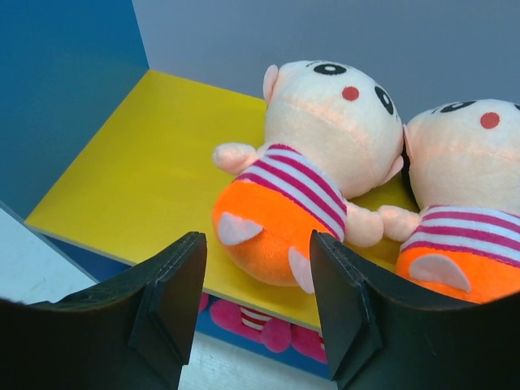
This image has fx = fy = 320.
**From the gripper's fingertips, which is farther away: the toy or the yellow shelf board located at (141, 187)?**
The yellow shelf board

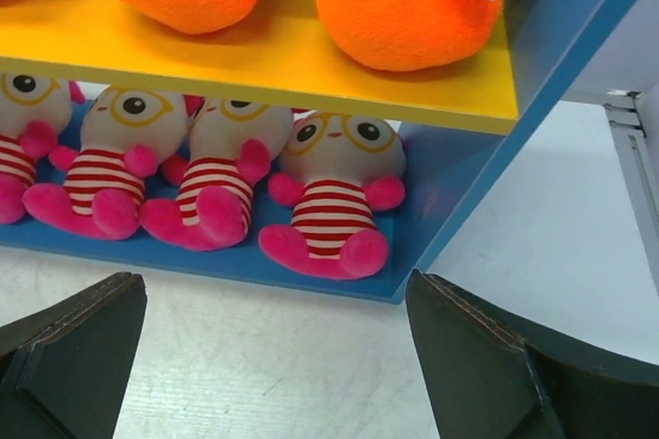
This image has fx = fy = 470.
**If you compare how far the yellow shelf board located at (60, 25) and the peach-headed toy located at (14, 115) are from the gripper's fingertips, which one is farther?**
The peach-headed toy

